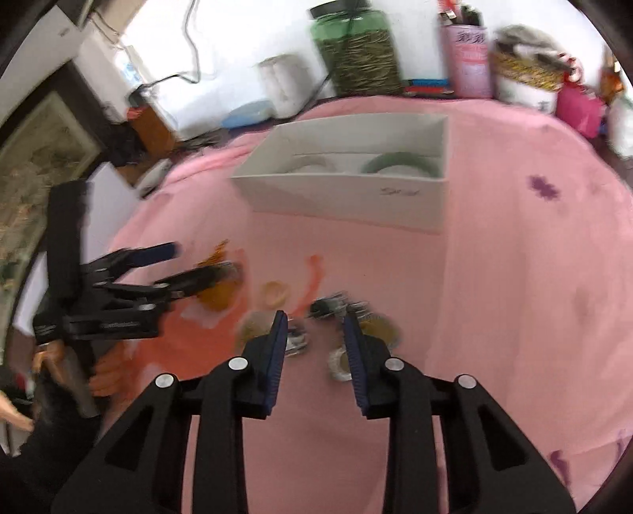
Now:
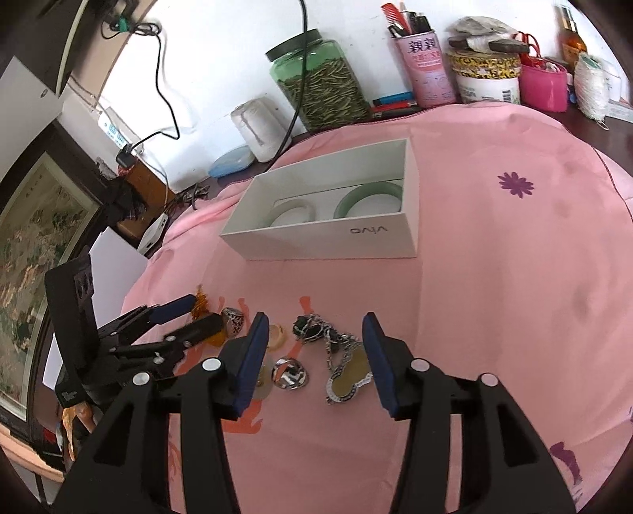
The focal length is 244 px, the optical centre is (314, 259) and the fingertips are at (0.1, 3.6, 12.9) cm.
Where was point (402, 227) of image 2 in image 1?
[436, 197]
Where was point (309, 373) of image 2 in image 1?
[313, 339]
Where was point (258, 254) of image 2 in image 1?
[267, 205]
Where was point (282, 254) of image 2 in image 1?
[294, 208]
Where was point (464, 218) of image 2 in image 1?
[492, 207]
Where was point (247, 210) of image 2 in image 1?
[261, 158]
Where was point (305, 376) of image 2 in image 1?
[308, 341]
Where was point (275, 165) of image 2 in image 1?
[300, 118]
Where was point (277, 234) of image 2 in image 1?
[292, 186]
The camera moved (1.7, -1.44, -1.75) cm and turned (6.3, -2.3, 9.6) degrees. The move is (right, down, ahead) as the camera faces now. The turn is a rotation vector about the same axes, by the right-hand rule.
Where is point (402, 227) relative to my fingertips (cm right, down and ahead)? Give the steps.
In image 1: (436, 197)
Lens distortion: too large to triangulate
Estimated depth ~ 14.6 cm
Right of the camera ~ 5.6 cm
Down from the camera ~ -2.0 cm
From the fingertips = (right, down, depth) - fingertips = (5.6, -2.0, 14.6) - (0.1, 3.6, 12.9) = (5.5, -5.6, 1.7) cm
Between the fingers? no
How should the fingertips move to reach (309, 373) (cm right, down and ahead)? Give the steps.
In image 1: (313, 339)
Lens distortion: small
Without the rotation = (313, 339) rotated by (-6.3, 2.3, -9.6) degrees = (339, 368)
Parallax in x = 339 - 309 = 30 px
Pixels from centre = 339 - 314 = 25 px
Depth = (focal length * move right - pixels from centre * move ahead) / parallax = (244 * 1.7 - 25 * (-1.75)) / 30 = (414.8 - (-43.75)) / 30 = 458.55 / 30 = 15.3 cm
Right of the camera ~ -0.4 cm
Down from the camera ~ 7.8 cm
From the fingertips = (right, down, depth) - fingertips = (-0.4, 7.8, 15.3) - (0.1, 3.6, 12.9) = (-0.5, 4.2, 2.4) cm
Between the fingers? no
